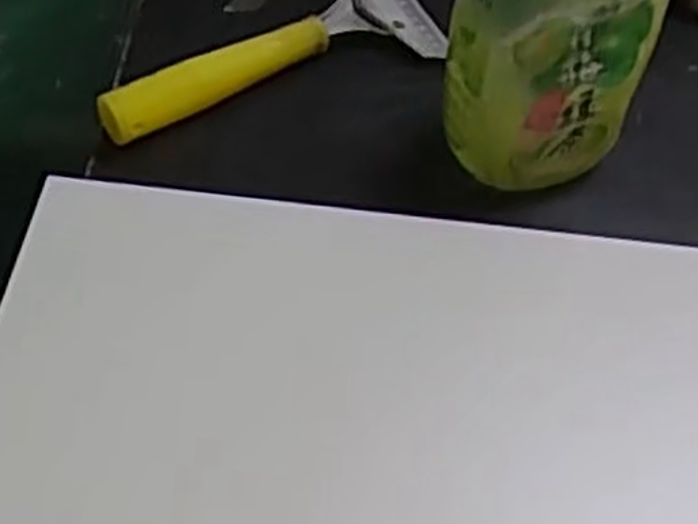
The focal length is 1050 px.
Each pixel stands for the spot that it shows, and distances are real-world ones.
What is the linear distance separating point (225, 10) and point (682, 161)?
28.7cm

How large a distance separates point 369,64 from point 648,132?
0.544 ft

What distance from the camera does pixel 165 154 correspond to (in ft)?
1.909

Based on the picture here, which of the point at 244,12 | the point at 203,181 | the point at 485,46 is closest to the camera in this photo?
the point at 485,46

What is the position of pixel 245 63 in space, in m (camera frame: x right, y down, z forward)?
(-0.059, -0.114, 0.597)

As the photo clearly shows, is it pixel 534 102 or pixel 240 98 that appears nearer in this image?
pixel 534 102

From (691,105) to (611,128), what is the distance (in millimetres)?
95

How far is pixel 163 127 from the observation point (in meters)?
0.579

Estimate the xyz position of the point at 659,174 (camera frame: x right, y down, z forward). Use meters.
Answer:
(0.173, -0.049, 0.593)

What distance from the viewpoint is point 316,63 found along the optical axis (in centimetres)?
62.0

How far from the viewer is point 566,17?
0.479m

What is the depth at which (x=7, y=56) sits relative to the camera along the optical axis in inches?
69.84

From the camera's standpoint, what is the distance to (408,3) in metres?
0.651

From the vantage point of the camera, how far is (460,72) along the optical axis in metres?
0.528

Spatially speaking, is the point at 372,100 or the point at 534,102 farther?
the point at 372,100

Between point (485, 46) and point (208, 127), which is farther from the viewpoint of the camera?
point (208, 127)

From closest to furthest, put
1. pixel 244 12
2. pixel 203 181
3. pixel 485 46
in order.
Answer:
pixel 485 46 → pixel 203 181 → pixel 244 12

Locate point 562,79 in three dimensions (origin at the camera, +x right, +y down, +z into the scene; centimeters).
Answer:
(10.4, -8.9, 51.2)

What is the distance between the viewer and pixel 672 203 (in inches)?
22.97

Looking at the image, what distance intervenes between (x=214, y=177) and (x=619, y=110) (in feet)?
0.718

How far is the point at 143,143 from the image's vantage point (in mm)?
578

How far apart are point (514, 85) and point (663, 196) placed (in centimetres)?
13.4

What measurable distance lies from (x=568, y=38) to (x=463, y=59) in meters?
0.052
